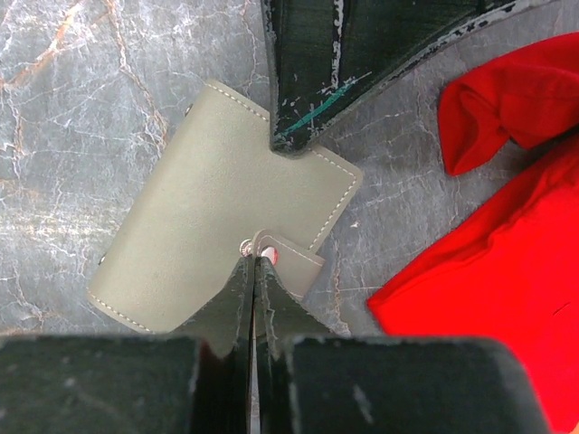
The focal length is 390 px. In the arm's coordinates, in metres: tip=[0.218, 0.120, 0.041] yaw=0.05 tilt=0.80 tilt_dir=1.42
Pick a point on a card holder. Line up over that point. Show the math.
Card holder: at (226, 190)
Going straight down, the gripper lands at: (239, 246)
Gap right in the image ≈ -0.009 m
Gap up in the image ≈ 0.027 m
Image right, in the arm's axes = (cos(yaw), sin(yaw)) = (cos(0.05), sin(0.05)) = (0.999, 0.050)
Image up, in the arm's axes = (-sin(yaw), cos(yaw)) = (-0.050, 0.999)
Move = gap right × image right + gap up × image up = -0.009 × (0.999, 0.050) + 0.027 × (-0.050, 0.999) = (-0.010, 0.027) m
Goal = tip + move = (0.218, 0.120) + (-0.010, 0.027) = (0.208, 0.147) m
Distance to move = √((-0.010)² + 0.027²) = 0.029 m
Lined up already (within 0.02 m)? 0.029 ≥ 0.02, so no
